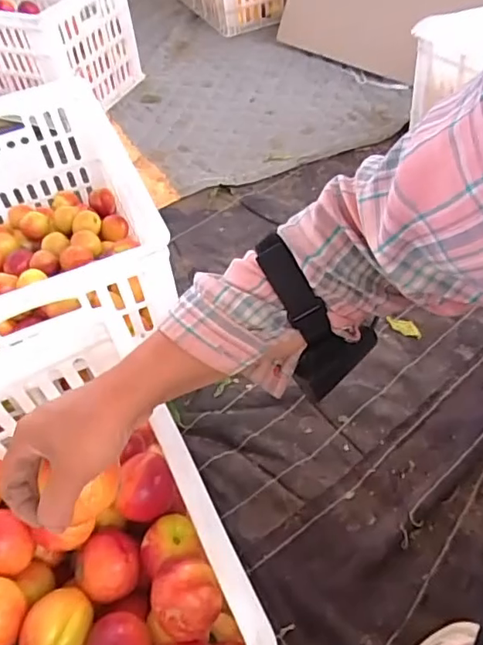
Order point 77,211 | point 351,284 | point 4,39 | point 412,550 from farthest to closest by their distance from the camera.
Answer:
point 4,39
point 77,211
point 412,550
point 351,284

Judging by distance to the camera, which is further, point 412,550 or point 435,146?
point 412,550

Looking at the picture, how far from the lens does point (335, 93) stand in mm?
1324

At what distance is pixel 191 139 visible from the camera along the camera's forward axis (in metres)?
1.268

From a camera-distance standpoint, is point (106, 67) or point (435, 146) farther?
point (106, 67)

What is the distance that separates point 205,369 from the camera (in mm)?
380

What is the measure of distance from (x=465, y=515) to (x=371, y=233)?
1.635 ft

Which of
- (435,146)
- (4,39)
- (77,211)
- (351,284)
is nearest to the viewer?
(435,146)

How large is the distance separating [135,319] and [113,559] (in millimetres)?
303

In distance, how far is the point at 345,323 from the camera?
38.1cm

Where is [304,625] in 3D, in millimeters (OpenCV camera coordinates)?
(68, 323, 622)

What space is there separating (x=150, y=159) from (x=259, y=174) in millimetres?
260

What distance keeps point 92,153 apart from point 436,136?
86.1 centimetres

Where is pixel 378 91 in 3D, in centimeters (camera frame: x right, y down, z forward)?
(34.5, -58.4, 129.4)

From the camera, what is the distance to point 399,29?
1.523 metres

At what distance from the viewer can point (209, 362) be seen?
37.5 cm

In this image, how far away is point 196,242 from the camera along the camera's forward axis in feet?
3.376

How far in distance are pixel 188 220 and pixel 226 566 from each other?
79.3 centimetres

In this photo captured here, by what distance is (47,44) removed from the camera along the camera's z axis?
113.1cm

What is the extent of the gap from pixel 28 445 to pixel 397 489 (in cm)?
49.3

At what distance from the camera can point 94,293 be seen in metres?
0.631

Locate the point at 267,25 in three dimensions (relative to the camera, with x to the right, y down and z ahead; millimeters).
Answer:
(79, -916, 1558)

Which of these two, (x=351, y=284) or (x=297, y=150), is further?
(x=297, y=150)
